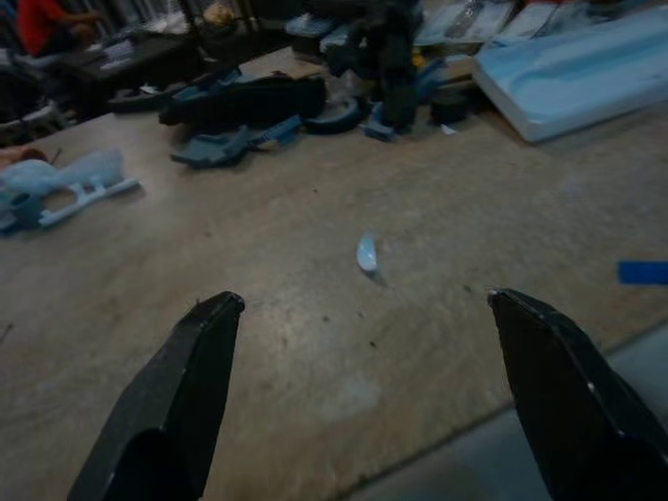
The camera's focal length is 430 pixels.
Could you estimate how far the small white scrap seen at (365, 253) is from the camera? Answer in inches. roughly 10.7 inches
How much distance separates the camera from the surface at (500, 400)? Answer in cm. roughly 18.2 centimetres
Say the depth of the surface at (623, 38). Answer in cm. roughly 35.3 centimetres
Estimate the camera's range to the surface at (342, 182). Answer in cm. roughly 34.3 centimetres
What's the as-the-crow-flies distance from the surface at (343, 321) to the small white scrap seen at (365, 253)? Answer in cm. roughly 5.5 centimetres
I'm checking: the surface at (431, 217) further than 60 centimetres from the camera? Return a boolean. false
